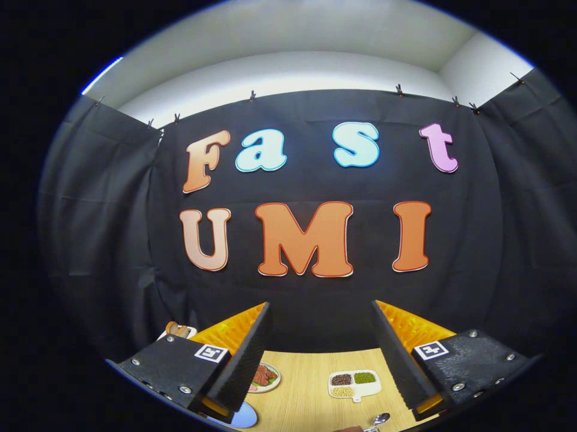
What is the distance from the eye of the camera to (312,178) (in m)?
0.726

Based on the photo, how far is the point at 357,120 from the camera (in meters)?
0.709

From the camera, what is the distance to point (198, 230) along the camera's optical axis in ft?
2.715

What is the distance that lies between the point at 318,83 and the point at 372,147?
21.54 inches

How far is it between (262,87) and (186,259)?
1.101 metres

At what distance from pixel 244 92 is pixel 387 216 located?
1049 millimetres

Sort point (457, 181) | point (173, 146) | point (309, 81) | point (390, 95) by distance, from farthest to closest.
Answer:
1. point (173, 146)
2. point (309, 81)
3. point (390, 95)
4. point (457, 181)

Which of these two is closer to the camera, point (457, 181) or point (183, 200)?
point (457, 181)

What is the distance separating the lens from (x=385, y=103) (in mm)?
689

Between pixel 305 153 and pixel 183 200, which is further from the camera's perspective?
pixel 183 200

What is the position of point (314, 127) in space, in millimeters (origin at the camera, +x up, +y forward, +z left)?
(427, 745, -92)

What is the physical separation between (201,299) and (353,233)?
2.618 feet

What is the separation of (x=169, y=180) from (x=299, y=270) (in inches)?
32.70

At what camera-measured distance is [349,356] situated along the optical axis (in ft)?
1.753

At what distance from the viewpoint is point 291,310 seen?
702 mm

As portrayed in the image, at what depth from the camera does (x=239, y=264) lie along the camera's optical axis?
2.523 ft

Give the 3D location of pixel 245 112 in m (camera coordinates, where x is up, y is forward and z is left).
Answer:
(0.581, 0.831, 0.234)

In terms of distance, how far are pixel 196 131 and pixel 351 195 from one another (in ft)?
2.894

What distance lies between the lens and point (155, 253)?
2.781 ft

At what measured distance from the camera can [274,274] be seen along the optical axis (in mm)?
728

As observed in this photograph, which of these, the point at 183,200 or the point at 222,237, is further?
the point at 183,200

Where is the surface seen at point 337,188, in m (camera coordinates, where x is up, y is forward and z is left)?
(0.119, 0.701, -0.177)

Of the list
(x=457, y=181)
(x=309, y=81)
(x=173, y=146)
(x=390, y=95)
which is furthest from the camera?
(x=173, y=146)
